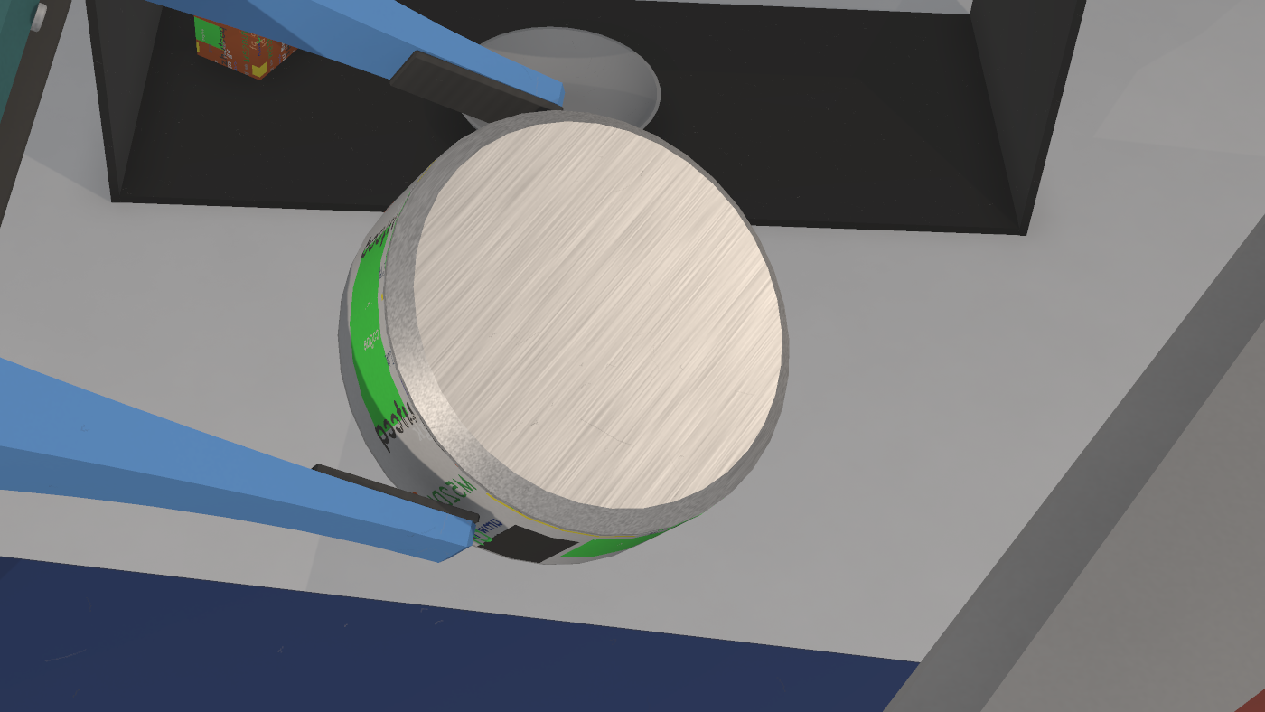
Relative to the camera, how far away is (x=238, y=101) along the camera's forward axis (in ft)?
5.954

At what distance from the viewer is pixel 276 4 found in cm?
41.5

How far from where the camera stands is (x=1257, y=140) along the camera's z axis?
1883mm

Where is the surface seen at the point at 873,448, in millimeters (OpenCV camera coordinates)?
(176, 68, 1584)

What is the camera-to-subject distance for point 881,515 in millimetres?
1537

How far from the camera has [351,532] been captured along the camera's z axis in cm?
39.6

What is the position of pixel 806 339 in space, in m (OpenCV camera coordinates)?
(0.133, -0.013, 1.663)

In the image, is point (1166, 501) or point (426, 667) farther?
point (426, 667)

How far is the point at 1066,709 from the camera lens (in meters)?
0.192

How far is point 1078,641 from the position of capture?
198 mm

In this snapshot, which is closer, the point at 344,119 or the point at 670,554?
the point at 670,554

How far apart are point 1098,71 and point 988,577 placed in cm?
177.5

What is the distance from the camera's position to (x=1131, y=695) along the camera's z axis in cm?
19.4

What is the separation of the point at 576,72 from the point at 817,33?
0.233 metres

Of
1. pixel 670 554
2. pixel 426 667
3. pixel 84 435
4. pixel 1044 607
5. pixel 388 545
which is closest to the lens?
pixel 1044 607

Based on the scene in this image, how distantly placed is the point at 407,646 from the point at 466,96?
0.213m

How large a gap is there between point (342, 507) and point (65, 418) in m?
0.052

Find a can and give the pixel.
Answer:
(565, 337)
